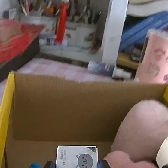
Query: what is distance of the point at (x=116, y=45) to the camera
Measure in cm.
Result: 60.6 cm.
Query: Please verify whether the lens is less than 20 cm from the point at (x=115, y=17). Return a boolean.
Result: False
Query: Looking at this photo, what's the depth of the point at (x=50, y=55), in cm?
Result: 69.9 cm.
